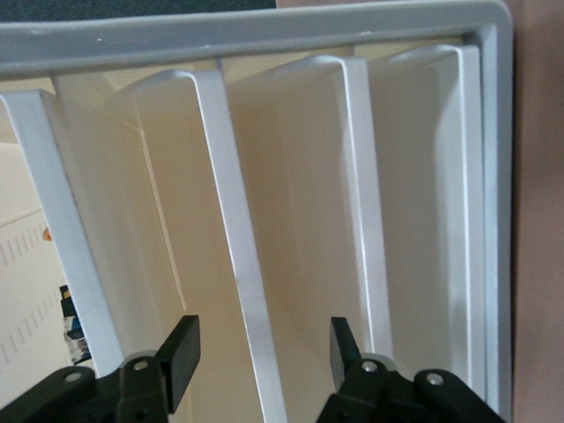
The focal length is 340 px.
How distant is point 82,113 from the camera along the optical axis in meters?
0.158

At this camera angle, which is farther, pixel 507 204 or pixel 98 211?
pixel 507 204

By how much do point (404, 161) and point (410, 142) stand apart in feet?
0.047

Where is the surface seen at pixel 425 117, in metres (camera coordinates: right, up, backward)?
(0.087, 0.061, -0.211)

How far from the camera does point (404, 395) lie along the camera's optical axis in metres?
0.106

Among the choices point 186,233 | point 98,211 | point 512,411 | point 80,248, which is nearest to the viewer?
point 80,248

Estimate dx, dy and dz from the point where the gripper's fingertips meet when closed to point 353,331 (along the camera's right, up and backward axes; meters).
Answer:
(0.053, -0.010, -0.047)

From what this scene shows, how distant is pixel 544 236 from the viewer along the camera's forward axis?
0.591 feet

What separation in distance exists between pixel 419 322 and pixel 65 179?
25.3 cm

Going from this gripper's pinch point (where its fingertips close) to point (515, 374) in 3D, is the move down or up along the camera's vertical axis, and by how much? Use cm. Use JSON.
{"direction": "down", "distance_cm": 4.0}

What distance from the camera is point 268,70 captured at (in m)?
0.166

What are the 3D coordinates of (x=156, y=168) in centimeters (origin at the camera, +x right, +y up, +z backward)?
(-16.9, 6.1, -45.0)

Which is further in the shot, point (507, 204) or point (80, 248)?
point (507, 204)

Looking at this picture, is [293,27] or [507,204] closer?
[293,27]

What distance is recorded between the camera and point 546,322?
188 mm

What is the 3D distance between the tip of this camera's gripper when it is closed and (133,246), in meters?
0.105

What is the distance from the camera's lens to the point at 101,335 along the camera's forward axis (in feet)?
0.456

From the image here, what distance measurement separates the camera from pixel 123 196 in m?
0.214

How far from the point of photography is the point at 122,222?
0.192 m

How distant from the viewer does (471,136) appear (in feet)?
0.607

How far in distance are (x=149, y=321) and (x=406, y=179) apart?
0.627 ft

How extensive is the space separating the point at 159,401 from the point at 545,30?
0.720 ft

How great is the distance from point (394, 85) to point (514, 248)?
4.87 inches

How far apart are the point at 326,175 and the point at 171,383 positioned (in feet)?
0.462

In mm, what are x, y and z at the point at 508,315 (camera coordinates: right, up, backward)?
(137, -62, -208)

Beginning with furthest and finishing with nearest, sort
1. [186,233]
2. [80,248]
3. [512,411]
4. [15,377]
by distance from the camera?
[186,233], [512,411], [15,377], [80,248]

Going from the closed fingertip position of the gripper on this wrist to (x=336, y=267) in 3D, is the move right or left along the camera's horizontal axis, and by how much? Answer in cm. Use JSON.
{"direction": "right", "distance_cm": 4.4}
